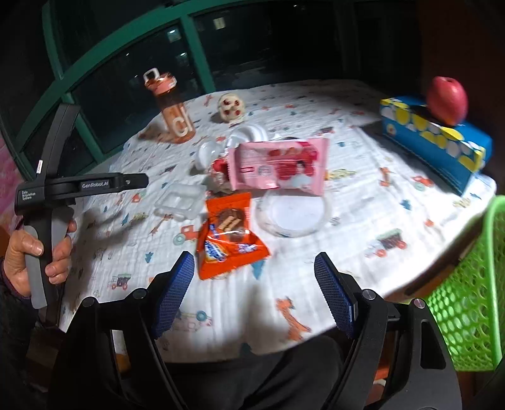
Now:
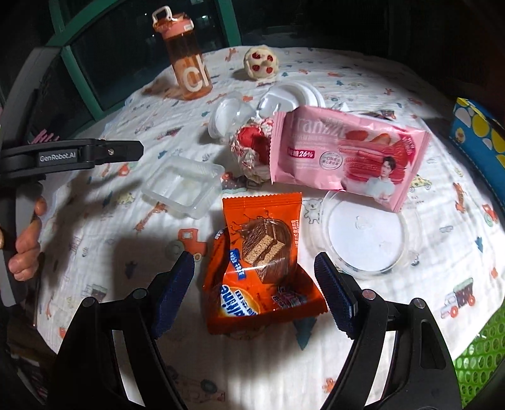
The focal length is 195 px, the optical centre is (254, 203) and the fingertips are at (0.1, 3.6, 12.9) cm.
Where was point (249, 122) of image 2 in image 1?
[218, 157]
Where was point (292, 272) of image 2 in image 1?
[247, 234]
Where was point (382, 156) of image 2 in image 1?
[295, 161]
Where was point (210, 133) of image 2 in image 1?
[196, 167]
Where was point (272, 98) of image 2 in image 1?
[234, 138]
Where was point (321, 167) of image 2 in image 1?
[260, 175]
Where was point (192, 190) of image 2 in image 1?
[188, 203]
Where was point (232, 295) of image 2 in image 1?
[212, 245]
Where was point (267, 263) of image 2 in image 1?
[231, 229]
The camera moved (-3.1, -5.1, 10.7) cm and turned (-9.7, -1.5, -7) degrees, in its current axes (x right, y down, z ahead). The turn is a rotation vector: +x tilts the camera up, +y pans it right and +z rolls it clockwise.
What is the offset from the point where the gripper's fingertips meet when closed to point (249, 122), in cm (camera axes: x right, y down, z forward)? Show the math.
Match in image 1: (218, 157)
Lens distortion: too large to triangulate
Depth by eye ≈ 18.0 cm
Right of the camera ≈ -0.5 cm
Down from the camera ≈ -7.9 cm
From the fingertips = (right, down, depth) - fingertips = (-0.5, -7.9, 18.0) - (0.1, 3.6, 12.9) = (-0.6, -11.5, 5.1) cm
If I closed now, would that point be between the fingertips? no
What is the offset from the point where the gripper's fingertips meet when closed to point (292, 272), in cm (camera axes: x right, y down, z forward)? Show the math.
Match in image 1: (247, 234)
Lens distortion: small
Corrected for the turn = (247, 234) rotated by (9.7, 1.5, 7) degrees = (250, 200)
Shift in y = 200 - 272 = -72 px
Pixels from centre = 200 - 203 = -3 px
Depth = (focal length · move down - pixels from centre · move ahead) / shift = (195 · (-5.1) - (-3) · 10.7) / (-72) = (-994.5 - (-32.1)) / (-72) = -962.4 / (-72) = 13.4 cm
Right of the camera ≈ 2.8 cm
Down from the camera ≈ 5.0 cm
From the fingertips = (right, down, depth) - fingertips = (2.8, 5.0, 13.4) - (0.1, 3.6, 12.9) = (2.7, 1.4, 0.5) cm
If I closed now, would that point be between the fingertips? maybe
